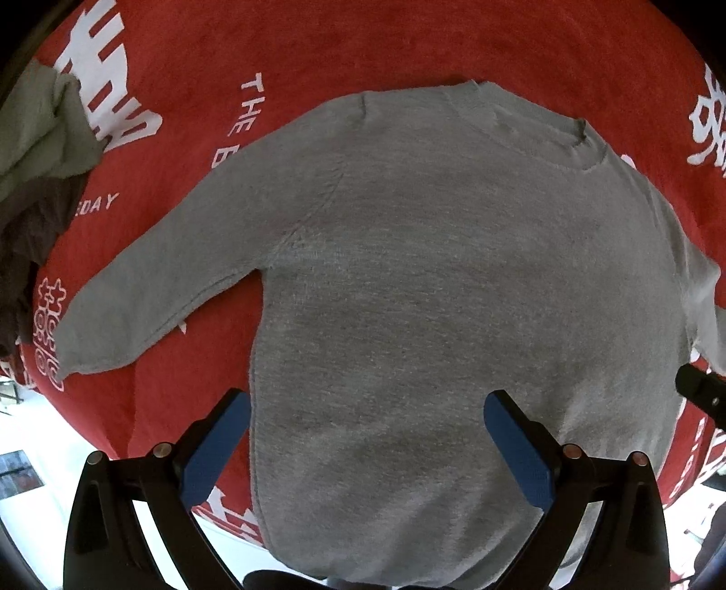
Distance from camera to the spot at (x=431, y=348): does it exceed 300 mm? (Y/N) N
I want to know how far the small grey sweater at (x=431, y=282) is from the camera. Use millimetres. Around 156 mm.
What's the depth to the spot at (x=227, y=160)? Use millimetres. It's 203 mm away.
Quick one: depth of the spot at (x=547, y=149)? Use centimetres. 16.6 cm or so.
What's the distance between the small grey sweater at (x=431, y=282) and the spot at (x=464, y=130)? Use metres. About 0.128 m, straight-line.
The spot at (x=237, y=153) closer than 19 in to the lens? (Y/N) Y
